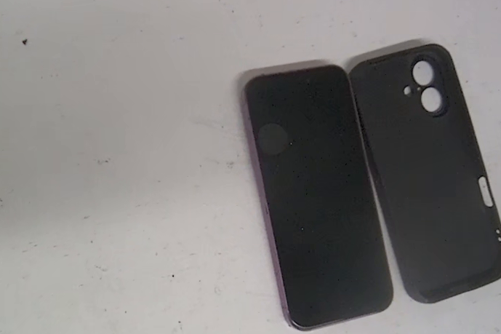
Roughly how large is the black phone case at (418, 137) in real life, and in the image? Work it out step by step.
Physical size: about 15.2 cm
Edge pixels: (395, 53), (462, 292)
Size in the image = sqrt((462 - 395)^2 + (292 - 53)^2) = 248 px
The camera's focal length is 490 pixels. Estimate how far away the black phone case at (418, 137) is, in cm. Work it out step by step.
Distance from the camera = focal length * physical size / size in the image = 490 * 15.2 / 248 = 30.0 cm
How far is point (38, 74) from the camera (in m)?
0.283
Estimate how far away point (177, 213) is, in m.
0.290
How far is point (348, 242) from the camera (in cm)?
30.0
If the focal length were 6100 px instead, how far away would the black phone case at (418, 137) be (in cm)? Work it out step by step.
Distance from the camera = focal length * physical size / size in the image = 6100 * 15.2 / 248 = 373.9 cm
